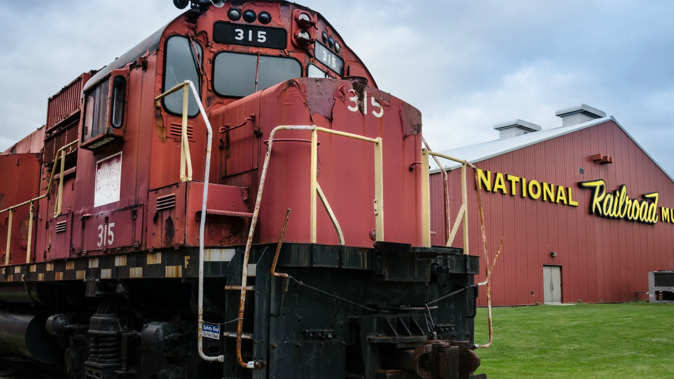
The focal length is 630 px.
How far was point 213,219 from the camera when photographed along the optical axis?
193 inches

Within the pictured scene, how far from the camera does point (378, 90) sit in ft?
18.3

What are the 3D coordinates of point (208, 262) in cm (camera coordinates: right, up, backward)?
(-94, -54, -467)

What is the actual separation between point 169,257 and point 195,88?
161cm

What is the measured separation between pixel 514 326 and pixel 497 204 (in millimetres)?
8235

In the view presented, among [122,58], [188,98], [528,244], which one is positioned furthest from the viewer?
[528,244]

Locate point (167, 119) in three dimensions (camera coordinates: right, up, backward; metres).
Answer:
(-1.49, 0.62, -5.63)

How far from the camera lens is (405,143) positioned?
570 centimetres

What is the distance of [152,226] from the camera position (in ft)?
17.3

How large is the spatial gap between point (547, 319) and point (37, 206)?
1277 cm

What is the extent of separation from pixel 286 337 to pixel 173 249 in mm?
1226

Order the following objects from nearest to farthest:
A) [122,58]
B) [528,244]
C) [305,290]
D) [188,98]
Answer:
[305,290] → [188,98] → [122,58] → [528,244]

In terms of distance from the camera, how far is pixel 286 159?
495 cm

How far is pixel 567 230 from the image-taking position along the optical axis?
25629mm

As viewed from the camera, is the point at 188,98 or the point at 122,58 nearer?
the point at 188,98

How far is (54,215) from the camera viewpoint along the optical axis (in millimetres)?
7738

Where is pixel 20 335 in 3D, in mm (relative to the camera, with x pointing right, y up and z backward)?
(-4061, -1880, -8209)

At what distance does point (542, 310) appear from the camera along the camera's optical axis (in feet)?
65.5

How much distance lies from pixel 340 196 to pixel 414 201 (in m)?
0.90

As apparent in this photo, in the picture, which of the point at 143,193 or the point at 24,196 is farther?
the point at 24,196

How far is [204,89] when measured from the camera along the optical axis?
5.88 m

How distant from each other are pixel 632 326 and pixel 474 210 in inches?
256
